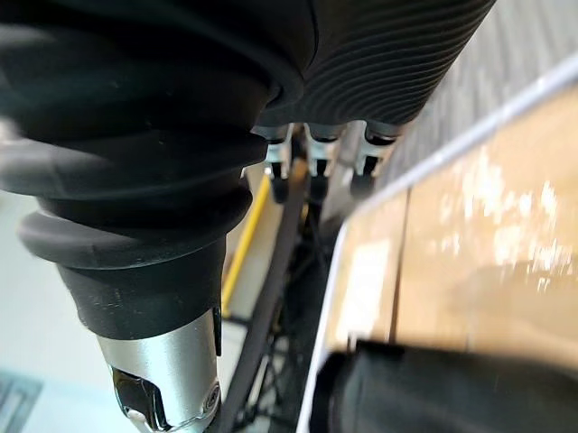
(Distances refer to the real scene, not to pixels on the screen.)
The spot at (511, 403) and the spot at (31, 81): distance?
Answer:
17.8 centimeters
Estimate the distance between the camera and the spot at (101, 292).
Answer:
6.2 centimeters
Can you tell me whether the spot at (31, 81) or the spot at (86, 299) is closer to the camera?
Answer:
the spot at (31, 81)
